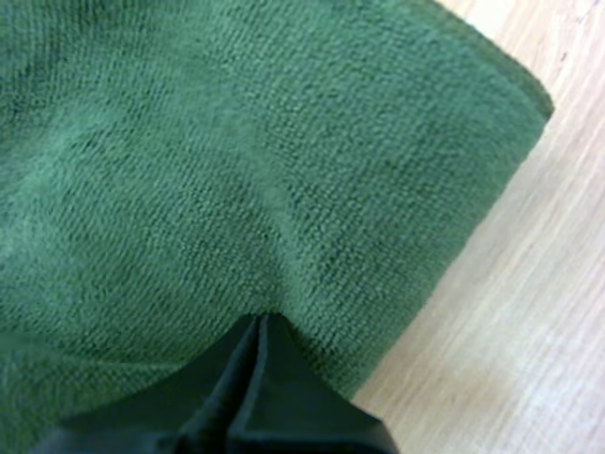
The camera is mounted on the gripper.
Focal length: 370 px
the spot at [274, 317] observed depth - 4.1 inches.
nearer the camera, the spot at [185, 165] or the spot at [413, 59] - The spot at [413, 59].
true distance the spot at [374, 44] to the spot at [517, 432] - 4.7 inches.
